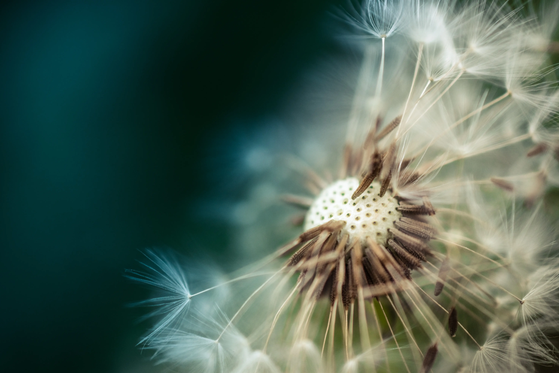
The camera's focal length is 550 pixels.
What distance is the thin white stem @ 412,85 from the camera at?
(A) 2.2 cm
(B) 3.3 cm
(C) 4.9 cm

C

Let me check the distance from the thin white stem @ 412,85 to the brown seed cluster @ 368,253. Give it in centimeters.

1.5 cm

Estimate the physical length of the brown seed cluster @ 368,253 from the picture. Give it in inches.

0.7 in

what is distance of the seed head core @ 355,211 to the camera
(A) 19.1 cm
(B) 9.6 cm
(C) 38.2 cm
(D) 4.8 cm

D

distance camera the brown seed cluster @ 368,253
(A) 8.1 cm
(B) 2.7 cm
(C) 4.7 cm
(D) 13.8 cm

C

